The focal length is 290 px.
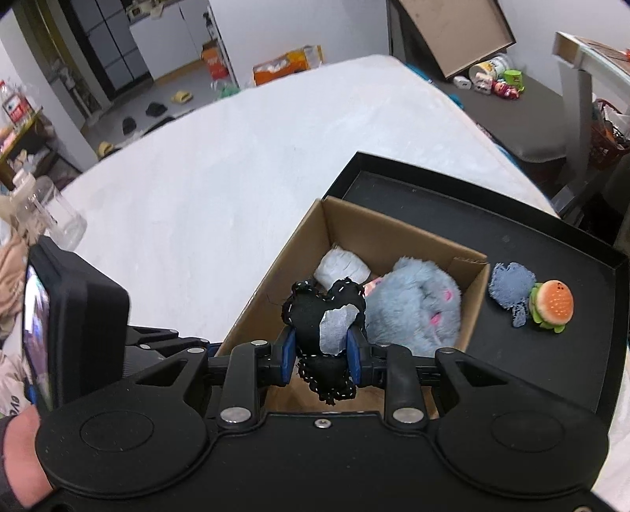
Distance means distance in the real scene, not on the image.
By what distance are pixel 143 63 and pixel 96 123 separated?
794mm

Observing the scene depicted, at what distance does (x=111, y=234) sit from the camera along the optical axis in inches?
17.08

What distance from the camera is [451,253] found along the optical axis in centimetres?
21.5

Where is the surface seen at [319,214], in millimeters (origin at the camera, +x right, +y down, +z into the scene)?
(-3, -41, 254)

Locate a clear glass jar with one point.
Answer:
(58, 212)

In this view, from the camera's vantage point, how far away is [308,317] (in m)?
0.121

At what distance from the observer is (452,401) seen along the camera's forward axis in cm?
6.6

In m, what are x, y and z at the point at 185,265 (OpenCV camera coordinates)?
(-0.185, 0.007, 0.362)

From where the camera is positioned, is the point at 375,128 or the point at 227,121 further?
the point at 227,121

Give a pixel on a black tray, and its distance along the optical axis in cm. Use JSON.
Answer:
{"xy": [452, 212], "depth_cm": 33.7}

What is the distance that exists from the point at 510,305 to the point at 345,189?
9.74 inches

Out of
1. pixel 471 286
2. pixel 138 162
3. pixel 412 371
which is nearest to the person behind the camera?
pixel 412 371

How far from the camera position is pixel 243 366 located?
3.13 inches

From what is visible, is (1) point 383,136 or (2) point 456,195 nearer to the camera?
(2) point 456,195

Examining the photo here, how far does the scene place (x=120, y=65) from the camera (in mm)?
1993

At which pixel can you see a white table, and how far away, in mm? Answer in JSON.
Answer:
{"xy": [236, 165], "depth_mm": 455}

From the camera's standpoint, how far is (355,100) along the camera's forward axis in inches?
19.83

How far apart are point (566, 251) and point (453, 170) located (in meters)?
0.197

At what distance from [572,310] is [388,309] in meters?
0.229

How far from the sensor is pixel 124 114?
1873 millimetres
